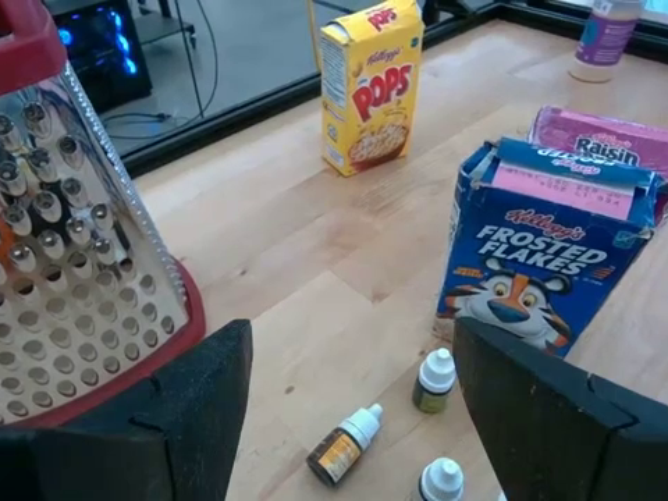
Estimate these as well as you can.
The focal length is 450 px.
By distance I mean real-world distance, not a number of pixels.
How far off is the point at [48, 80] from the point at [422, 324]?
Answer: About 23.9 cm.
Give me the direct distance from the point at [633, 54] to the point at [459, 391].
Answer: About 55.5 cm.
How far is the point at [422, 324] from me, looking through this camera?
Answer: About 29.4 cm.
